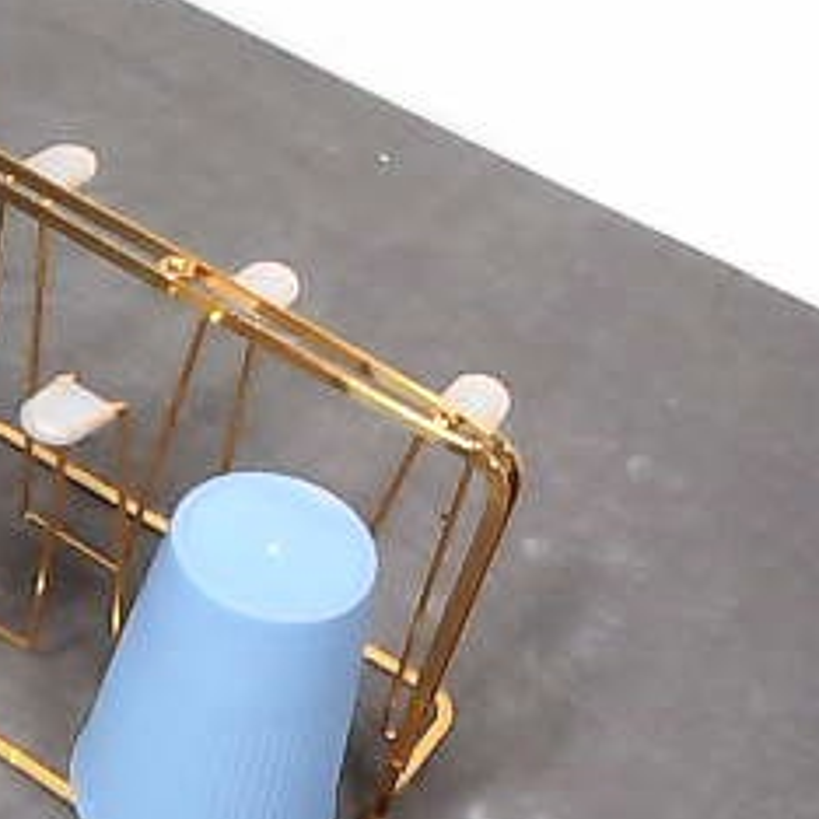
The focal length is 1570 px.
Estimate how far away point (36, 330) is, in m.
0.636
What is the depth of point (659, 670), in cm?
61.7
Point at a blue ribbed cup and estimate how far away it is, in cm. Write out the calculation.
Location: (208, 757)
Opposite edges: (111, 662), (352, 706)
Span in the image = √((352 − 111)² + (706 − 662)²) = 245 px
Actual span ≈ 6.8 cm
Distance from the camera = focal length × actual span ÷ span in the image = 1570 × 6.8 ÷ 245 = 43.6 cm
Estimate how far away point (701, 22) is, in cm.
77.1
